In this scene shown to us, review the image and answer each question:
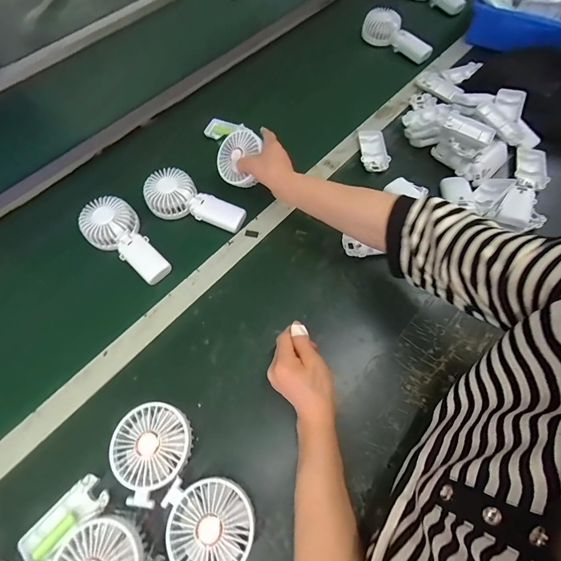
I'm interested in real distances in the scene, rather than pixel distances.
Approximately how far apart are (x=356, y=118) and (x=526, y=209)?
70.6 centimetres

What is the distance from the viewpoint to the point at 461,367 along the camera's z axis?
0.43 metres

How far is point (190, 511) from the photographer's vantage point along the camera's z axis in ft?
1.09

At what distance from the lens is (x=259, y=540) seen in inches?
13.82

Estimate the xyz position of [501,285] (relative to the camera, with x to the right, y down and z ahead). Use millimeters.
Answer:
(191, 5, 279)

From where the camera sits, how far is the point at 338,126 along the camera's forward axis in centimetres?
111.1

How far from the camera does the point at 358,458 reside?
0.39m

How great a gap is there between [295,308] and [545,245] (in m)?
0.30

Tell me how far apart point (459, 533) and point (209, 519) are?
234mm

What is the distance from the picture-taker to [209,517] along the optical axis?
1.085 feet

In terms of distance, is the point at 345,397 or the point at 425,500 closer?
the point at 425,500

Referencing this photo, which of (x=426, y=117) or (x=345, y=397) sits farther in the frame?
(x=426, y=117)

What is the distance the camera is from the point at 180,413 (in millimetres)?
380

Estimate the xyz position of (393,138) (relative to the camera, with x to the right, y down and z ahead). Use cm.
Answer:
(21.6, -27.1, 61.6)

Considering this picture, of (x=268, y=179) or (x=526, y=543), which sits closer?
(x=526, y=543)

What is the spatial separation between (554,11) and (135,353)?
1072 millimetres

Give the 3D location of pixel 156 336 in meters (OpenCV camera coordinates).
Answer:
(-0.178, 0.081, 0.464)

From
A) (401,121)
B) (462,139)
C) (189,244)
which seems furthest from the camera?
(189,244)

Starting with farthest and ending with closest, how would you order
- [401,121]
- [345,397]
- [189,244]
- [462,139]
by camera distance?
1. [189,244]
2. [401,121]
3. [462,139]
4. [345,397]

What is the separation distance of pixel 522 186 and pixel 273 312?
472 mm

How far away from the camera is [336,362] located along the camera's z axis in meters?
0.44

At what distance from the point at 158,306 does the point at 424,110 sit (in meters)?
0.63

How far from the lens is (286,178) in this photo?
1.503 feet
